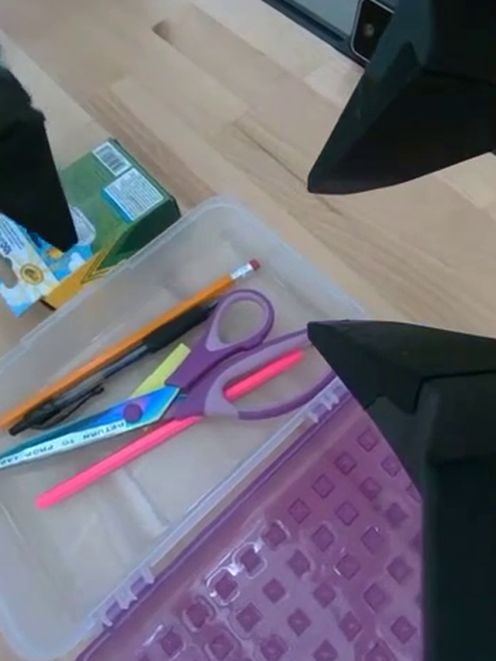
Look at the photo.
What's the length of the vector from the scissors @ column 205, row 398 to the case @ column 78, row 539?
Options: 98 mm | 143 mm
98 mm
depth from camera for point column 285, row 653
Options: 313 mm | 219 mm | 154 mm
219 mm
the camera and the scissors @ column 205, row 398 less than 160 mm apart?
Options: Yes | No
No
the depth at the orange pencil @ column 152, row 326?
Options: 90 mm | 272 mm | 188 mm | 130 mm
272 mm
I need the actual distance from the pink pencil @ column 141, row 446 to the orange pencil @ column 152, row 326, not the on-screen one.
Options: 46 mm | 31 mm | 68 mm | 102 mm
68 mm
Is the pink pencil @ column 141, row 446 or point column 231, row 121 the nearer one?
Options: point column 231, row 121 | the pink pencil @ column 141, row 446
the pink pencil @ column 141, row 446
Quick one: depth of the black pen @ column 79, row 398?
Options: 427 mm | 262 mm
262 mm
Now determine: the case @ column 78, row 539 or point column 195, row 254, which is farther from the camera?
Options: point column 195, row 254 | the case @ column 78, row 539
point column 195, row 254
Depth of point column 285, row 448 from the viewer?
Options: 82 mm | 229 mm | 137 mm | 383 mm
229 mm
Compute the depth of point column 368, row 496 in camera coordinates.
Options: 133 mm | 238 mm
238 mm
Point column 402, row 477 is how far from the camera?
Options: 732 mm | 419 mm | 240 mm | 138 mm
240 mm
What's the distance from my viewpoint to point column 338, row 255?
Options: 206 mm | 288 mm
288 mm
